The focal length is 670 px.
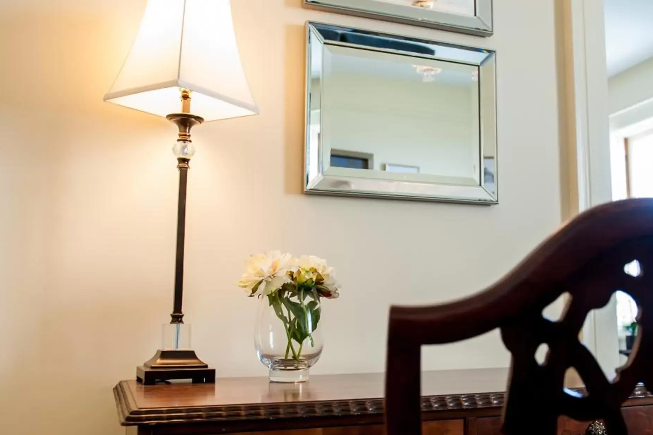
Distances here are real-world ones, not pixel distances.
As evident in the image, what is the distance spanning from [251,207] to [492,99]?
78cm

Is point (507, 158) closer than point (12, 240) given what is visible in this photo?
No

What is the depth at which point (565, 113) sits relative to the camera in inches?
80.0

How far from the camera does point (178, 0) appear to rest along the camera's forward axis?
149 centimetres

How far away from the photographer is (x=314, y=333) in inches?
56.8

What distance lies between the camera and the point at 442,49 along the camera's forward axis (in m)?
1.93

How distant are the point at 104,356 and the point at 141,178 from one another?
1.39 feet

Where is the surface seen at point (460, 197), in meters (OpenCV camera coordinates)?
(0.38, -0.06, 1.88)

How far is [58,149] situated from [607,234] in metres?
1.36

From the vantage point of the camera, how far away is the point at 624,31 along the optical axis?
468 centimetres

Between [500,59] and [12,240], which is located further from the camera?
[500,59]

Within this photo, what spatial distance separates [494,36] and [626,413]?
1179mm

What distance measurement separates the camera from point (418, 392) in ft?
2.03

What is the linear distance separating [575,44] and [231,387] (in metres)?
1.47

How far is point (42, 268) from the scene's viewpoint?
1.58 metres

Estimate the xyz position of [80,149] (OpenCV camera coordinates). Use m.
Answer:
(-0.57, -0.16, 1.64)

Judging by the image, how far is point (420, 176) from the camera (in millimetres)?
1860

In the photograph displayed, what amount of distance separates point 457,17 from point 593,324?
1.00 m

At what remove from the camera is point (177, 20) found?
1.48 meters

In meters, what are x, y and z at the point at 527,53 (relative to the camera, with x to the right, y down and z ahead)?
(0.62, -0.51, 2.03)
